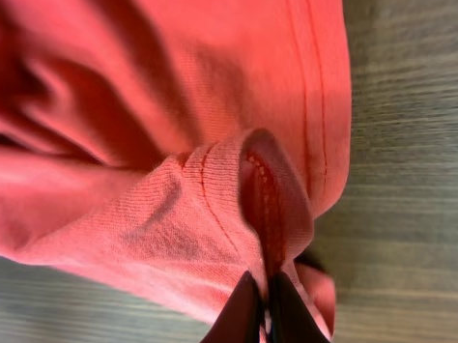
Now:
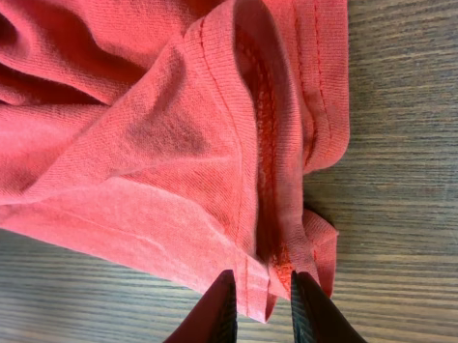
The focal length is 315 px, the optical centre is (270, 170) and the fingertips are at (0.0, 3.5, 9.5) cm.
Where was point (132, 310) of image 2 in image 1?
[141, 334]
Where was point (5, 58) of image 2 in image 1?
[39, 112]
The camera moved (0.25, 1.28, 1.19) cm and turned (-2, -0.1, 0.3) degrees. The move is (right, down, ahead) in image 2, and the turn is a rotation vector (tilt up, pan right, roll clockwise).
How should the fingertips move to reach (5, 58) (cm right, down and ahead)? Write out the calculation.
Same point in image 1: (39, 112)
Lens distortion: small
Without the rotation = (39, 112) rotated by (2, 0.1, -0.3) degrees = (38, 102)
Disparity in y = 102 - 58 = 44 px
Pixels from centre = 102 - 170 = -68 px
Depth = (focal length * move down - pixels from centre * move ahead) / disparity = (315 * 1.28 - (-68) * 1.19) / 44 = (403.2 - (-80.92)) / 44 = 484.12 / 44 = 11.0 cm
Right of the camera ≈ -9.4 cm
Down from the camera ≈ -4.0 cm
From the fingertips = (right, down, depth) - fingertips = (-9.4, -4.0, 11.0) - (0.0, 3.5, 9.5) = (-9.4, -7.5, 1.5) cm
Between the fingers? no
